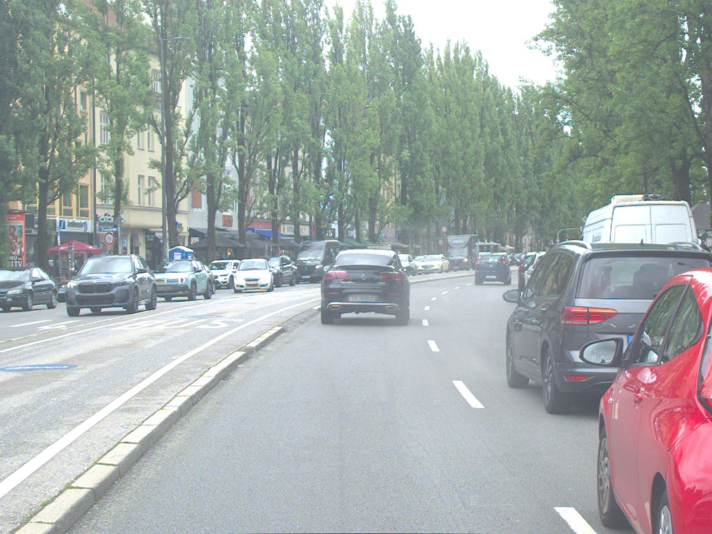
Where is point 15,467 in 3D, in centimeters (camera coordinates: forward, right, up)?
(985, -220, -128)

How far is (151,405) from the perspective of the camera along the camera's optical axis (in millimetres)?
13848

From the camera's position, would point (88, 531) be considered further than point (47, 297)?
No

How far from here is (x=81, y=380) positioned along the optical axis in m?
16.6

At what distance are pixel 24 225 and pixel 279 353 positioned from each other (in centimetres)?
4766

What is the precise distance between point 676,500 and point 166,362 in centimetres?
1376

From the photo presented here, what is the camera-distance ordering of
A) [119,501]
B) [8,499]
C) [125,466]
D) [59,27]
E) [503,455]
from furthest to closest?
[59,27] → [503,455] → [125,466] → [119,501] → [8,499]

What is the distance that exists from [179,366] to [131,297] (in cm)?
2234

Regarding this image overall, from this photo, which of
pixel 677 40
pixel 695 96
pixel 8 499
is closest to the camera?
pixel 8 499

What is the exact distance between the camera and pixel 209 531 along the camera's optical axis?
8147 mm

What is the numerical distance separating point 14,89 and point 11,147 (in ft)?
14.3

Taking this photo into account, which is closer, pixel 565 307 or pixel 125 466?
pixel 125 466

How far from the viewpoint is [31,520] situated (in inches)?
313

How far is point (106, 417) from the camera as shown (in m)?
12.7

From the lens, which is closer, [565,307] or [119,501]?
[119,501]

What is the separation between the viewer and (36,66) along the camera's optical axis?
66.4 metres

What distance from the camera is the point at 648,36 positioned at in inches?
1548

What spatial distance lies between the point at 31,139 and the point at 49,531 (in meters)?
62.0

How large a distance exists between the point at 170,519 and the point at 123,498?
686mm

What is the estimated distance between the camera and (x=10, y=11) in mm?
67553

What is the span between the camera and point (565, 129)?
7039cm

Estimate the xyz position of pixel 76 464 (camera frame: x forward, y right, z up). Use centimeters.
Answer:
(997, -183, -129)

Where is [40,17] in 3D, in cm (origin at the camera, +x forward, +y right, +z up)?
(6735, -1394, 1098)
